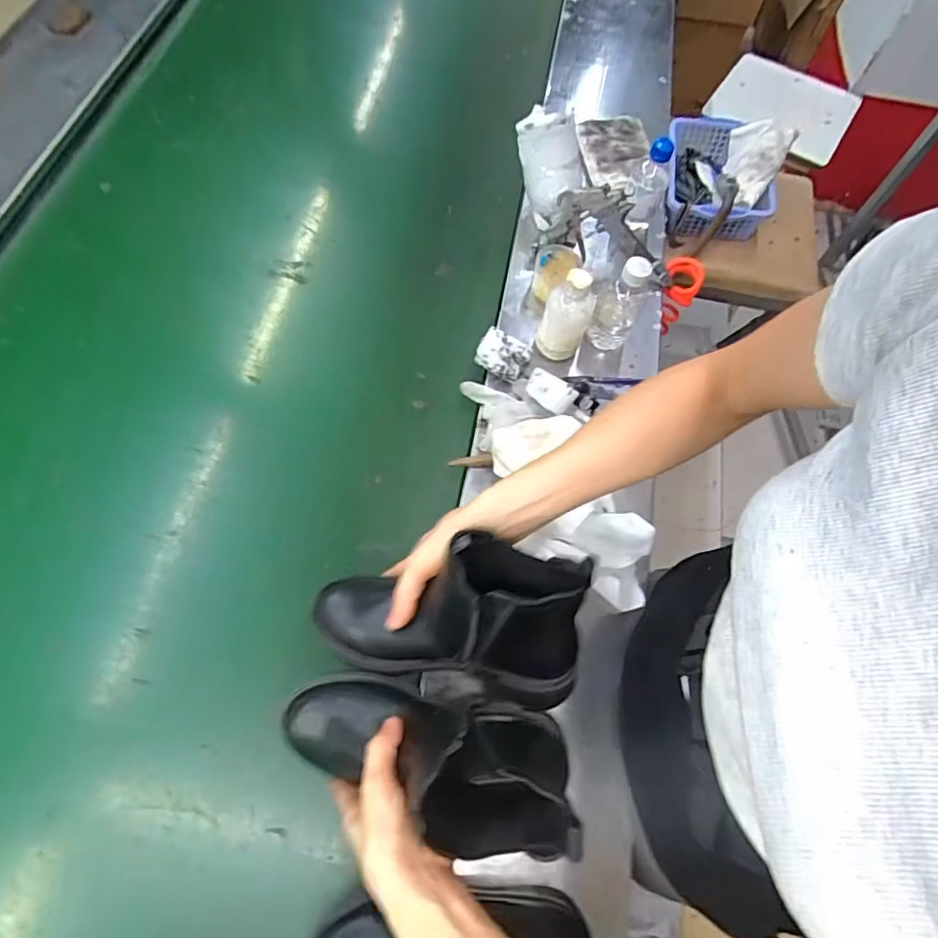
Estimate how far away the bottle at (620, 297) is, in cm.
71.2
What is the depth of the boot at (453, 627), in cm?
44.8
